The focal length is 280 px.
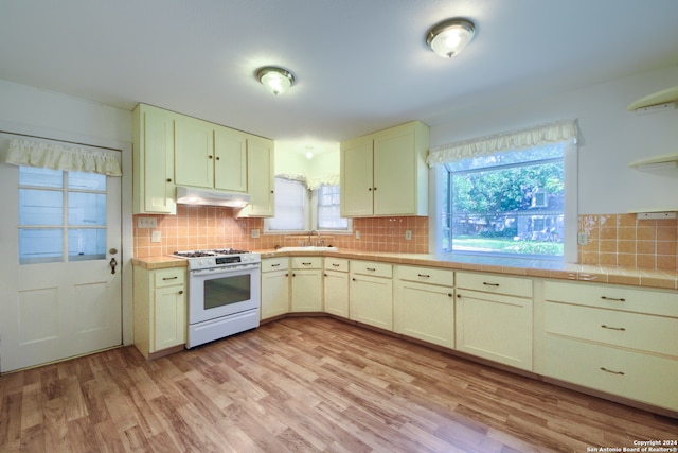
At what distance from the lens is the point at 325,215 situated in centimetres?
433

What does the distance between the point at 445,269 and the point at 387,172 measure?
4.23ft

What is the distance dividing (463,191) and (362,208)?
1157 mm

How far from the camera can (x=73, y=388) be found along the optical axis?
6.63 feet

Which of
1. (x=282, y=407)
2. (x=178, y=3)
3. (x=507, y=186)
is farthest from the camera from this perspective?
(x=507, y=186)

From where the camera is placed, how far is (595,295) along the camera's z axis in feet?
6.17

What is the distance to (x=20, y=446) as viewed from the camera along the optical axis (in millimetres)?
1500

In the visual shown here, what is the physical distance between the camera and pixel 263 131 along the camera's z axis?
331 centimetres

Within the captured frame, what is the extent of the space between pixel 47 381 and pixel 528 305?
3733mm

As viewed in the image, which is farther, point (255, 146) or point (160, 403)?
point (255, 146)

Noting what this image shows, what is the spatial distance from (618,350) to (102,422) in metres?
3.31

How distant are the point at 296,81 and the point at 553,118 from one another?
2258mm

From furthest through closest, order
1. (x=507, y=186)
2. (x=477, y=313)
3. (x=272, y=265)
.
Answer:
(x=272, y=265), (x=507, y=186), (x=477, y=313)

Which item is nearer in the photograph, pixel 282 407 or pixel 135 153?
pixel 282 407

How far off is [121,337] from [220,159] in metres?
2.07

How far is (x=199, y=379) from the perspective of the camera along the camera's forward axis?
2.16 meters

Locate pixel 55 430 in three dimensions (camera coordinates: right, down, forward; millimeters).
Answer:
(-1666, 1196, 1620)

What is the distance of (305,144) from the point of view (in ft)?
12.6

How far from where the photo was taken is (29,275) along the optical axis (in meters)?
2.30

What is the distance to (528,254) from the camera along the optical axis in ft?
8.72

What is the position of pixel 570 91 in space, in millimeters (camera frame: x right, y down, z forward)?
(1987, -1155, 2365)

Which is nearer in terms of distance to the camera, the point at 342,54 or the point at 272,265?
the point at 342,54

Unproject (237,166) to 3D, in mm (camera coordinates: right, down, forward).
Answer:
(-1202, -717, 3273)
